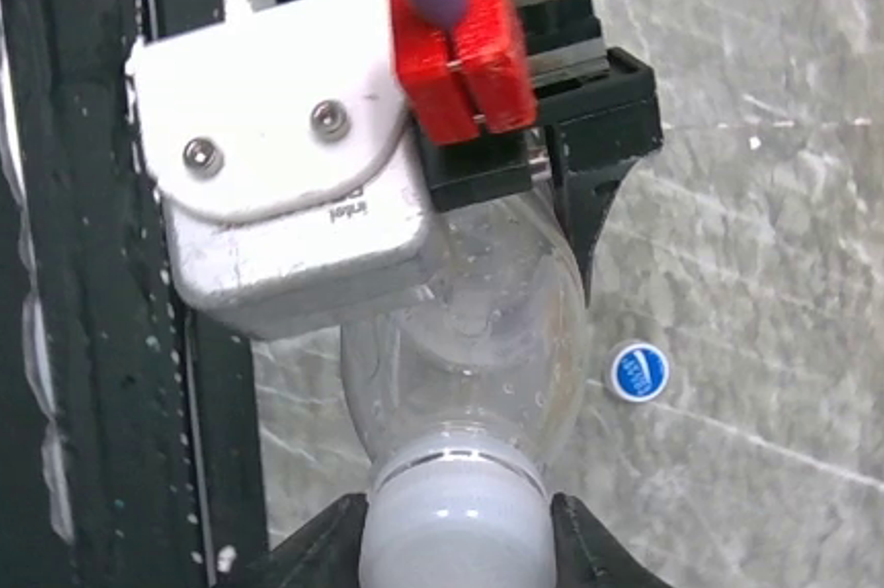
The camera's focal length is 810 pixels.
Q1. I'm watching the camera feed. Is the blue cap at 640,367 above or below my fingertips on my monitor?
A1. The blue cap at 640,367 appears above the fingertips in the picture.

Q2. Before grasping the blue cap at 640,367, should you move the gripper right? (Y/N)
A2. Y

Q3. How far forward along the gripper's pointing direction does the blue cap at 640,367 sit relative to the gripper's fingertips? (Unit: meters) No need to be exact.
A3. The blue cap at 640,367: 0.19 m.

